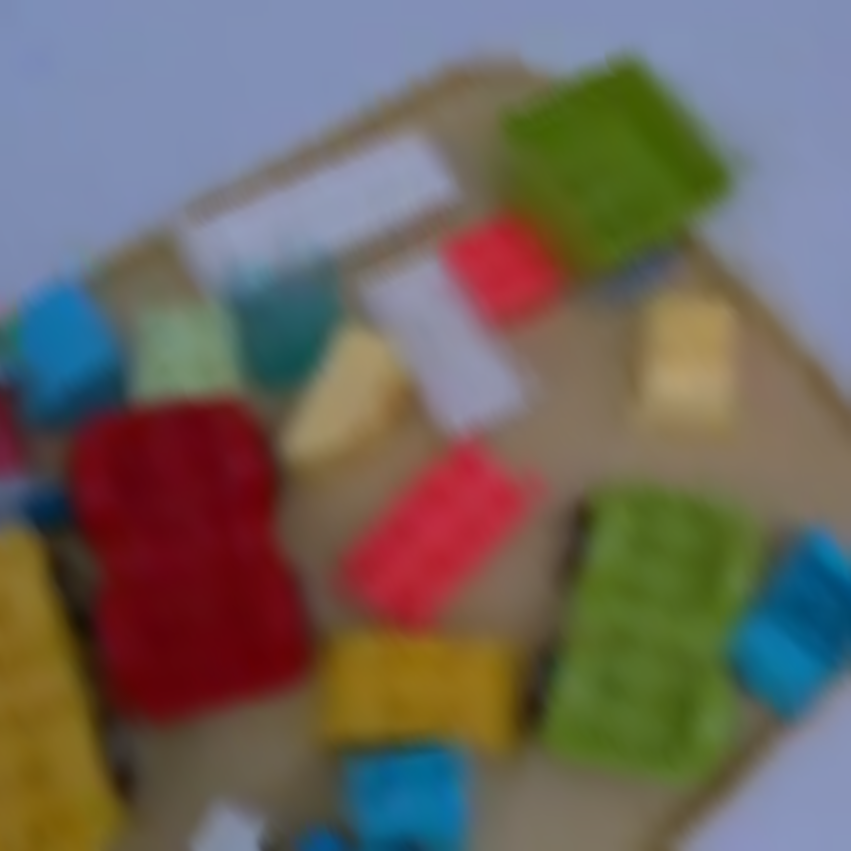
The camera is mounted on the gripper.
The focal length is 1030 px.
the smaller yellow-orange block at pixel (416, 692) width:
32 mm
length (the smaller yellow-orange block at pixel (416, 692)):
61 mm
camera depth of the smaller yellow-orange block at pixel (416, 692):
310 mm
